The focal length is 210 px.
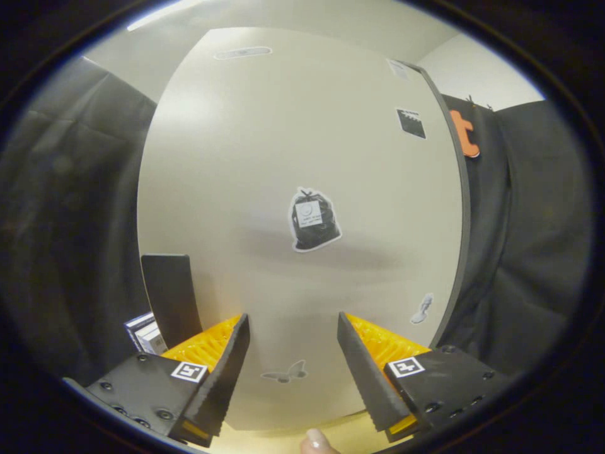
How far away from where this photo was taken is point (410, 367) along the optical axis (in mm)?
59

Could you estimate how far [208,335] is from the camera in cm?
10.0

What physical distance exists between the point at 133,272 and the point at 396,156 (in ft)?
2.926

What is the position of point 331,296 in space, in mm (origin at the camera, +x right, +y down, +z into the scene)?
(25, 66, 164)

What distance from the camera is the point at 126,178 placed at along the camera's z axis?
1.862 feet

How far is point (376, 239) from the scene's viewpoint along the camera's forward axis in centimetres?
17.3

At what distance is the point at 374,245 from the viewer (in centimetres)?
17.3

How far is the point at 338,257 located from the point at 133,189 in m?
0.837

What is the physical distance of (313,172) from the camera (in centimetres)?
15.3

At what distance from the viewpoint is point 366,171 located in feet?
0.546

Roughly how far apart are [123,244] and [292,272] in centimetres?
78.2

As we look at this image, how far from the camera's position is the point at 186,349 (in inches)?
3.11

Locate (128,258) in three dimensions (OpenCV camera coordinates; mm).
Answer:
(-663, 130, 571)

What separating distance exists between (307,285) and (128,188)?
32.68 inches

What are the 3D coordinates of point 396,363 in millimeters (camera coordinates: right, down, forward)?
(42, 68, 65)

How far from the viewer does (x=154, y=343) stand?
1.134ft

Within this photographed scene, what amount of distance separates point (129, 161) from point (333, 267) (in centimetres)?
88.7

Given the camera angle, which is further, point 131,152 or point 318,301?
point 131,152

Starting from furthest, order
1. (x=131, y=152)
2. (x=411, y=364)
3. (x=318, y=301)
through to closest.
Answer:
(x=131, y=152) → (x=318, y=301) → (x=411, y=364)

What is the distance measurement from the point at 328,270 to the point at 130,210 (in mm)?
814

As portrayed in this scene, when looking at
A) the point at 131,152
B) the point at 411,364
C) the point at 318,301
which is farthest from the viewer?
the point at 131,152
